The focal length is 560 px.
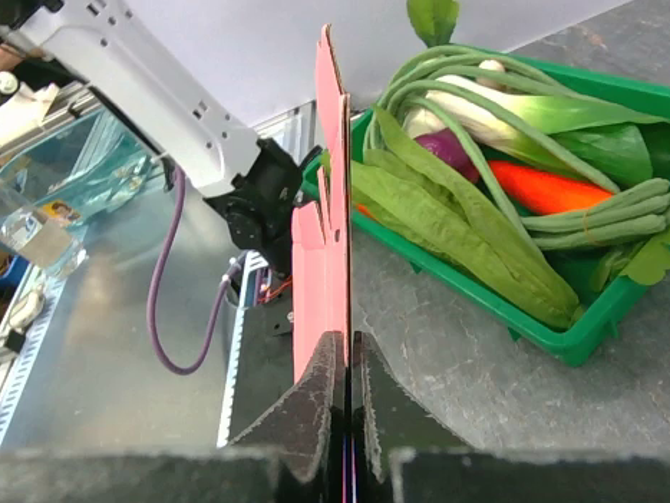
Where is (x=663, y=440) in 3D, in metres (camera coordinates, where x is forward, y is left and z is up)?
(0.355, -0.217, -0.125)

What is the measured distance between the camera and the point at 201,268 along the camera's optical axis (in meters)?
0.72

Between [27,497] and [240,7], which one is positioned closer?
[27,497]

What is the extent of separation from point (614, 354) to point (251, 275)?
1.326 ft

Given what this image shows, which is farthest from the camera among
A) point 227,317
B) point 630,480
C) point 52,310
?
point 52,310

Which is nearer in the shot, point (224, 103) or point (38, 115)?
point (224, 103)

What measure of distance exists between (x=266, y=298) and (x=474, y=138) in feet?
0.89

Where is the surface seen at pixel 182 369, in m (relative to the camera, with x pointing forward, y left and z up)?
(0.601, 0.162, -0.126)

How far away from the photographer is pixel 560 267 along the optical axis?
458 millimetres

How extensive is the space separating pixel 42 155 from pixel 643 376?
1.13m

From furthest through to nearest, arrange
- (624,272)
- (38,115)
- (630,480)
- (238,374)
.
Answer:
(38,115) → (238,374) → (624,272) → (630,480)

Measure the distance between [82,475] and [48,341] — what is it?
0.85 meters

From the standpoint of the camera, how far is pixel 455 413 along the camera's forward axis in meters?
0.44

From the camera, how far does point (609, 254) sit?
0.42 meters

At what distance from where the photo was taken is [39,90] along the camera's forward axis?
4.647 ft

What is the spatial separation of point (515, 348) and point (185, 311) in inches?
15.75

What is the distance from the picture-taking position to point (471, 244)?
433mm

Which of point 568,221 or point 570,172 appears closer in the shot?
point 568,221

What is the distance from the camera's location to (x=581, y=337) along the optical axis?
36.0 centimetres

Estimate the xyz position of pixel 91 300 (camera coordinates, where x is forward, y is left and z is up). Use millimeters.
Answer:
(796, 342, -69)

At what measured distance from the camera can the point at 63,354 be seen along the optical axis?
0.75 meters

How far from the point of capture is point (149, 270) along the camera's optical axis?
0.77 meters

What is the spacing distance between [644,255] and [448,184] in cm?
15.5
